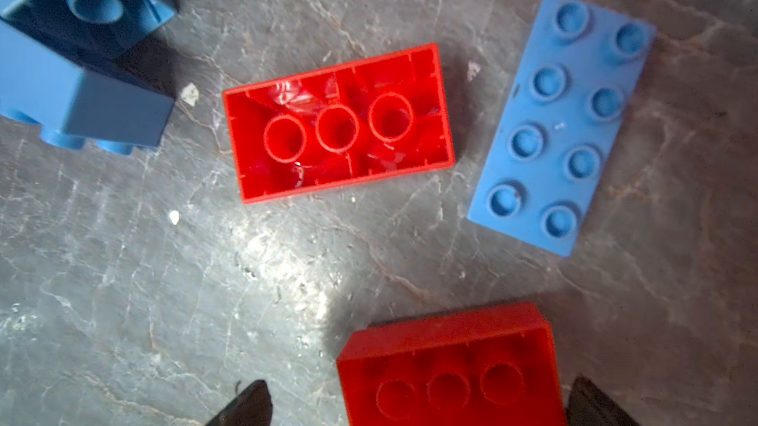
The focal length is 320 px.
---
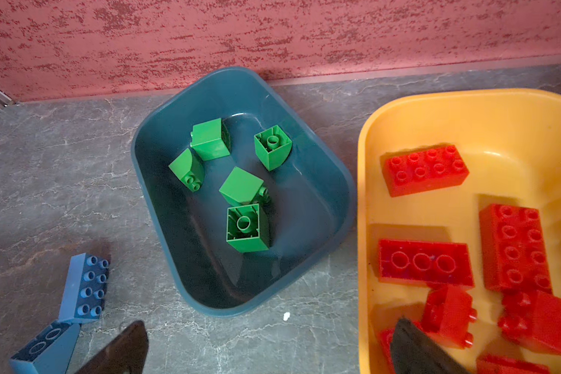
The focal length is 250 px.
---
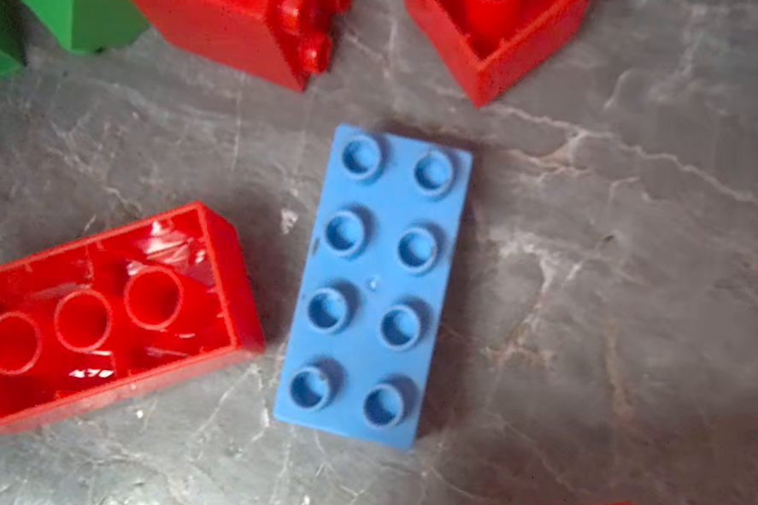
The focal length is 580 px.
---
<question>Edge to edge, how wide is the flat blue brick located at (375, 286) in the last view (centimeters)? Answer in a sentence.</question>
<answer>I'd put it at 3.2 centimetres.</answer>
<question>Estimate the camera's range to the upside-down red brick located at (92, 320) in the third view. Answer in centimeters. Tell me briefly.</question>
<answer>13.1 centimetres from the camera.</answer>
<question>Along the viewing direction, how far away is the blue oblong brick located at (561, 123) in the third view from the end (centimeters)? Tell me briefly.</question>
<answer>Depth: 9.0 centimetres.</answer>
